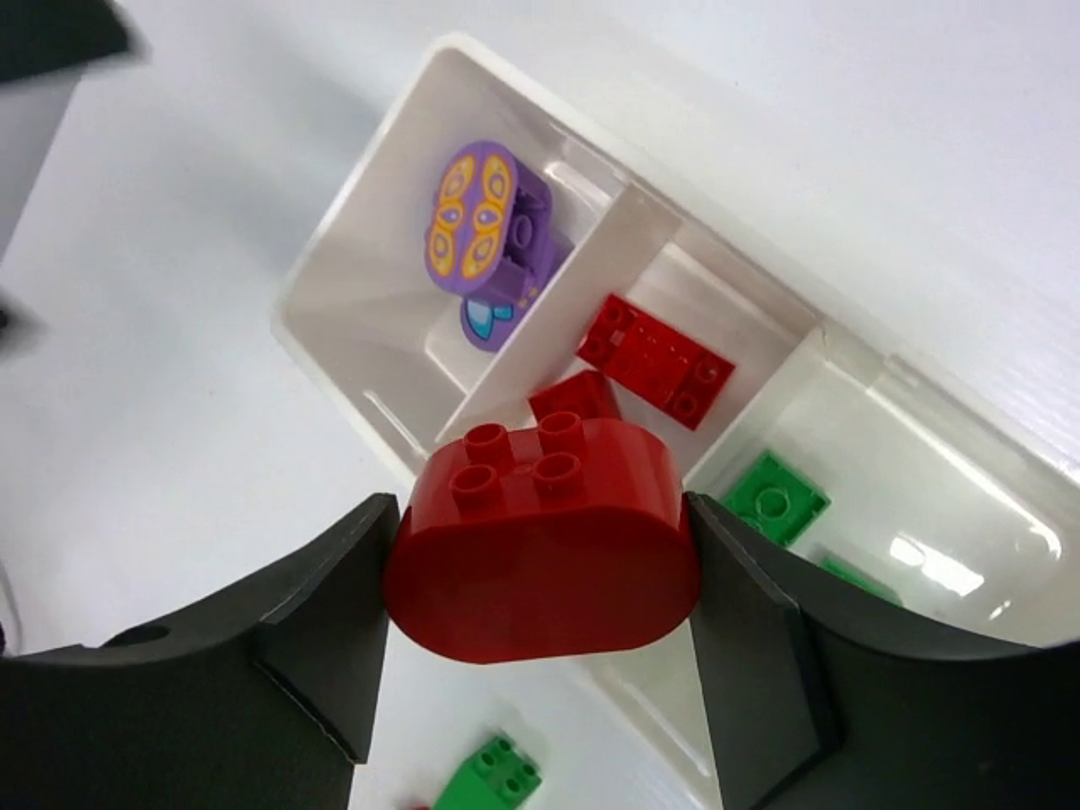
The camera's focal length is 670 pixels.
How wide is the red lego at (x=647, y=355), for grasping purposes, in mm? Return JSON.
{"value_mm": 31}
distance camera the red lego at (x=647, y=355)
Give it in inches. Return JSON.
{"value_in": 11.0}
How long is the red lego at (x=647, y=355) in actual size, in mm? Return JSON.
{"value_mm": 61}
